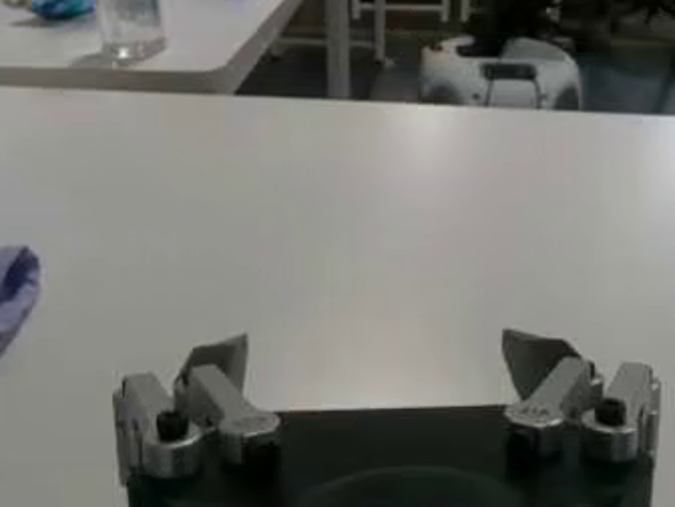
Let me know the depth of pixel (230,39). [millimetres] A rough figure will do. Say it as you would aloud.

seven hundred eighty-four millimetres

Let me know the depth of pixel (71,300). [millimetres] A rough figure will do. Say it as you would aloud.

three hundred ninety millimetres

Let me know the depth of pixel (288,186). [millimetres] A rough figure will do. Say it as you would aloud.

four hundred ninety millimetres

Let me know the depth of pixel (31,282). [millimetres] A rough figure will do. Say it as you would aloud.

four hundred millimetres

